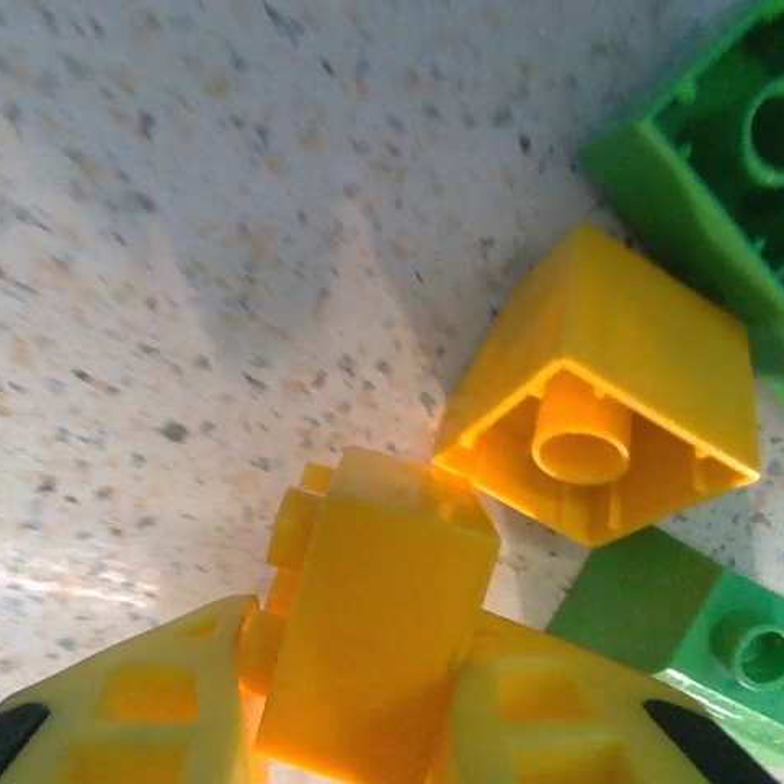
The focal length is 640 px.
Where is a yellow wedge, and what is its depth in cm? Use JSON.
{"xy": [608, 409], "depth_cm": 8.5}
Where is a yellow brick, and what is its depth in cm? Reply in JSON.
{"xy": [371, 629], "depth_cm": 7.3}
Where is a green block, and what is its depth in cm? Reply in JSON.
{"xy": [690, 645], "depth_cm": 8.5}
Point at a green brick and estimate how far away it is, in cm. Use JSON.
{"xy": [755, 180], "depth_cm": 8.5}
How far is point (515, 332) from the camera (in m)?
0.10
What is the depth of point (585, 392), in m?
0.09
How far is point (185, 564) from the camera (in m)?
0.11
